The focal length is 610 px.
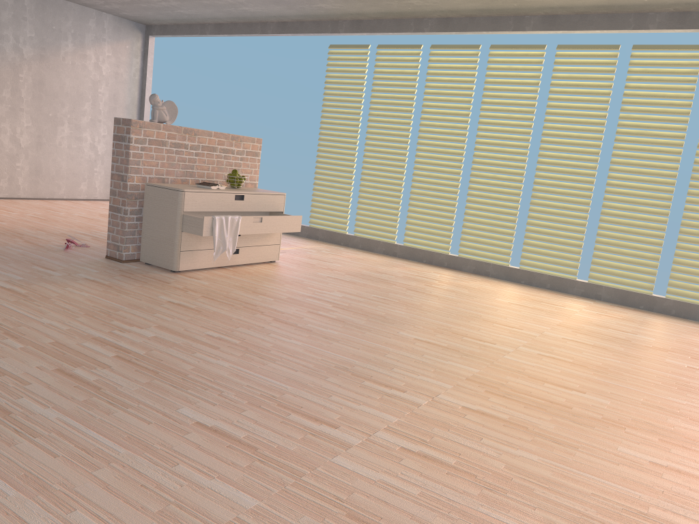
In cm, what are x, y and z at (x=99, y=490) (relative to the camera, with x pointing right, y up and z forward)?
(-67, -61, 162)

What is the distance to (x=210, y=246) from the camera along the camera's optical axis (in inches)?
181

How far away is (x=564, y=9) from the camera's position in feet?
17.2

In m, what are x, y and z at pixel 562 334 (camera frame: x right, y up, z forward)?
(1.41, -0.48, 3.99)

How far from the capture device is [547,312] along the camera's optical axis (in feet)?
15.2

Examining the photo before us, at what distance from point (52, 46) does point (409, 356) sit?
21.8ft

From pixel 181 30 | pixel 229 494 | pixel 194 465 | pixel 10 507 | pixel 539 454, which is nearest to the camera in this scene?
pixel 10 507

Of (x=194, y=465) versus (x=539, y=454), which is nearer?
(x=194, y=465)

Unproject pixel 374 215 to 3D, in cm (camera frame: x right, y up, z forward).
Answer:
(28, 52, 669)

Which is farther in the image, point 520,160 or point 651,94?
point 520,160

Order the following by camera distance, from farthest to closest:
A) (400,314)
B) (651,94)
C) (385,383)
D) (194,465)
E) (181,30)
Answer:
(181,30), (651,94), (400,314), (385,383), (194,465)

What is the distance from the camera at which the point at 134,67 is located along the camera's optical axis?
8424 mm

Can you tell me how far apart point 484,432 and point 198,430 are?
3.47 ft

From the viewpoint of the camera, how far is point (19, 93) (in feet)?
23.6

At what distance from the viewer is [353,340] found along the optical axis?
10.7ft

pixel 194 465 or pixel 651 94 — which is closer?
pixel 194 465

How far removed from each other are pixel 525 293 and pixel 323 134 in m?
3.02

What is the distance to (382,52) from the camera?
649 centimetres

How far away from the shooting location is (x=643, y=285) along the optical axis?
5254 mm

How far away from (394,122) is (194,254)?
116 inches

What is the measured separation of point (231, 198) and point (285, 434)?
9.57 ft

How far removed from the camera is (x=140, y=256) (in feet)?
15.0

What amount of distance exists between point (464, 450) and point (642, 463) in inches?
26.3
